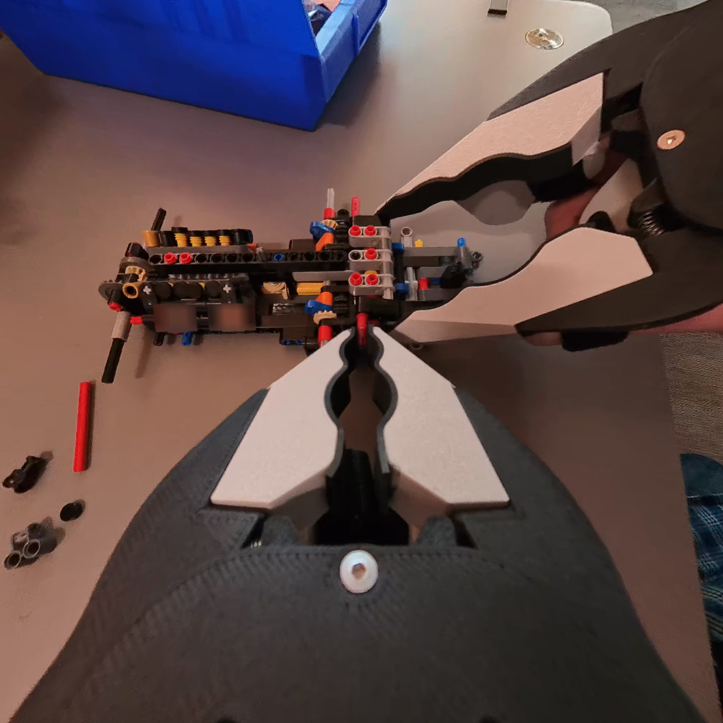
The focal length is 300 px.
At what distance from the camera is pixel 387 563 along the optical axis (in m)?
0.050

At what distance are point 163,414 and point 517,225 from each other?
0.823ft

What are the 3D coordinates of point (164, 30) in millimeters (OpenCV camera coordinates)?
(-133, -224, 205)

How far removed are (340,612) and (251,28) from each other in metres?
0.289

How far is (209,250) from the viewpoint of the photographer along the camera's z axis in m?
0.165

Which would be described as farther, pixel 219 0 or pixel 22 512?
pixel 219 0

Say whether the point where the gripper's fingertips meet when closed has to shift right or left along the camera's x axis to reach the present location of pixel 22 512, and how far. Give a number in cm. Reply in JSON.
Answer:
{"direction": "left", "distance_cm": 16.4}

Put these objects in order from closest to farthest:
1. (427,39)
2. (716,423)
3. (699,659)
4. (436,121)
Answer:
1. (699,659)
2. (436,121)
3. (427,39)
4. (716,423)

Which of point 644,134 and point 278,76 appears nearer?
point 644,134

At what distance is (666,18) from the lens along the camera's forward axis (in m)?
0.100

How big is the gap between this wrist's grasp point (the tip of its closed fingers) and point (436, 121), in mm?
213

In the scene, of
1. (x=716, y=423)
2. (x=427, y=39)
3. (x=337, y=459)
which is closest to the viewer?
(x=337, y=459)

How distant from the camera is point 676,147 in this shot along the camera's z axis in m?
0.091

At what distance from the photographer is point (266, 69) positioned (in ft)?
0.681

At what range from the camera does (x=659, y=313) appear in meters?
0.091

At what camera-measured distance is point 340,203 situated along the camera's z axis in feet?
0.713

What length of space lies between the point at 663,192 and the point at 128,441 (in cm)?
24.3

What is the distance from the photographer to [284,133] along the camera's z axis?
0.244 m

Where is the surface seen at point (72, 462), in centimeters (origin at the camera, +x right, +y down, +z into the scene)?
(-14.7, 5.1, 15.5)

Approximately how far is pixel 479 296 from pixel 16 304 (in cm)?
27.1

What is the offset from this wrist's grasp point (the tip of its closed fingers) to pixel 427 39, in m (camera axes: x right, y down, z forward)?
(0.063, -0.293, 0.138)

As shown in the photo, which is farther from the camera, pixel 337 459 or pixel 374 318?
pixel 374 318

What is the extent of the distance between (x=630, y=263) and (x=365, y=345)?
0.323 feet

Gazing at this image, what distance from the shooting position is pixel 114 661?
0.133 feet

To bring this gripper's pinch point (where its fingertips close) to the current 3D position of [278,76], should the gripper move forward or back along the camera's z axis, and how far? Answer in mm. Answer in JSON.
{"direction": "forward", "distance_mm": 58}

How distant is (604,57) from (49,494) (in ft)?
0.985

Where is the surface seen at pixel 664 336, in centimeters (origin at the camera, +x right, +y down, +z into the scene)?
(99.0, -8.3, 99.1)
